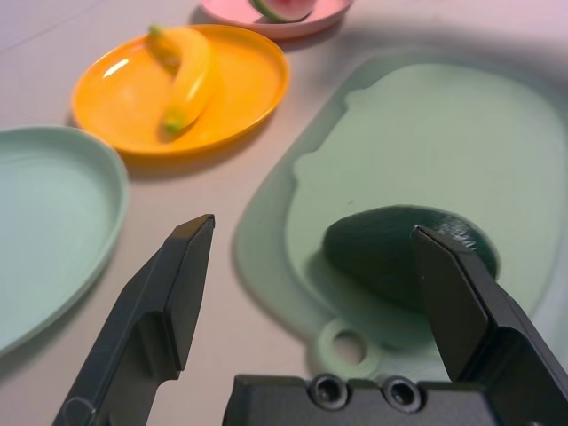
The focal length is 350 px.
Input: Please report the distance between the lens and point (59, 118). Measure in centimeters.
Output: 34.4 cm.
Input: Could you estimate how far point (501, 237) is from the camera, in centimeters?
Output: 23.9 cm.
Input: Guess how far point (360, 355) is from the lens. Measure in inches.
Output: 8.1 in.
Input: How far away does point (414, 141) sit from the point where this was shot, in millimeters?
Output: 302 mm.
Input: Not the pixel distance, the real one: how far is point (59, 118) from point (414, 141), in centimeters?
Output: 33.8 cm.
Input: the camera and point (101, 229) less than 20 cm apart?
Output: No.
